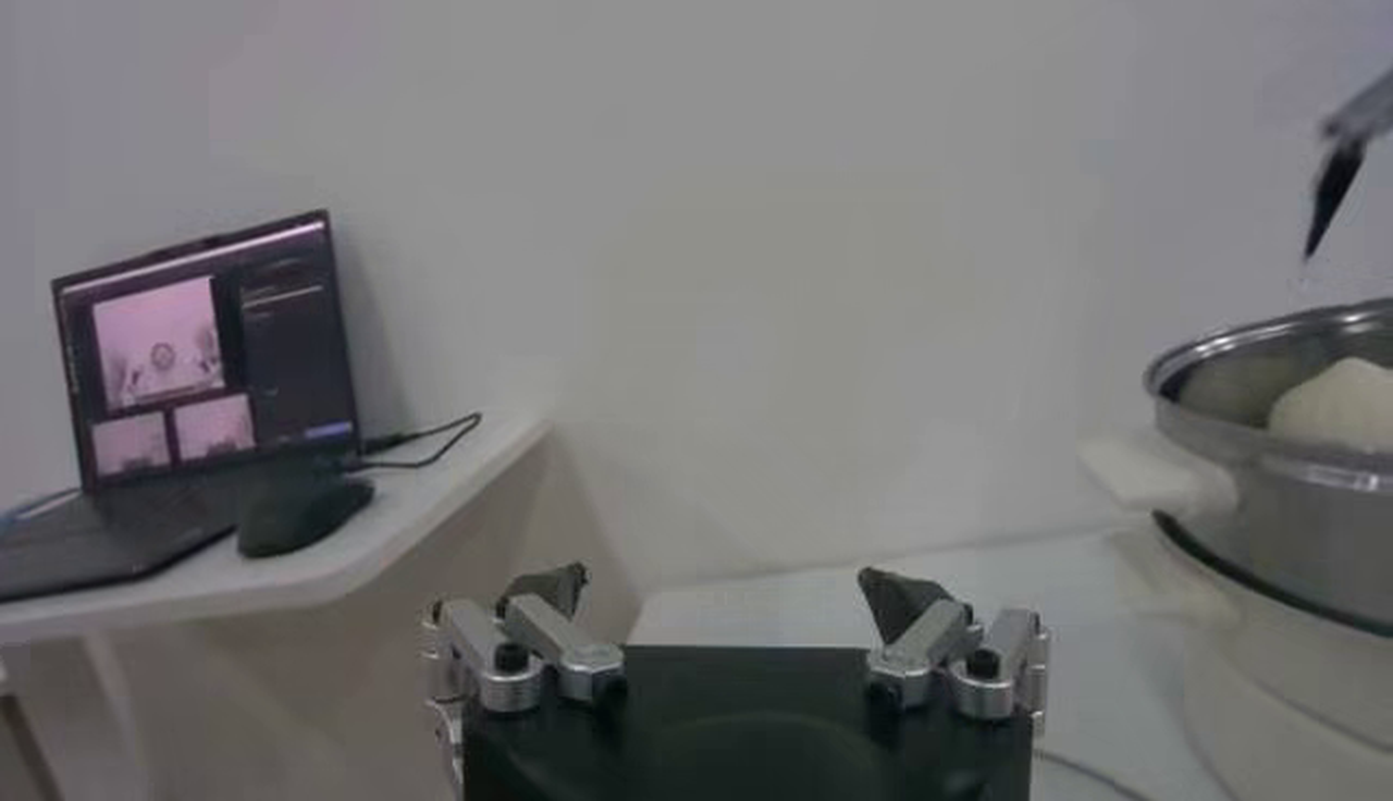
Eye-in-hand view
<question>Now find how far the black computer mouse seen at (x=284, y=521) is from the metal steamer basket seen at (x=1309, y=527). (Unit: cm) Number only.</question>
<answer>56.1</answer>
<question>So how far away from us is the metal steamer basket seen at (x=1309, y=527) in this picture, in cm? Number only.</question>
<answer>28.5</answer>
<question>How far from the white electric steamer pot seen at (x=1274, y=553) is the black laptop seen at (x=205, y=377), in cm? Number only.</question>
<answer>89.7</answer>
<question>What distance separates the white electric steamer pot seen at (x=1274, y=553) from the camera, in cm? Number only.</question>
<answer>30.1</answer>
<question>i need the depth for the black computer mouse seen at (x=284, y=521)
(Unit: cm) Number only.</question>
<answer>47.9</answer>
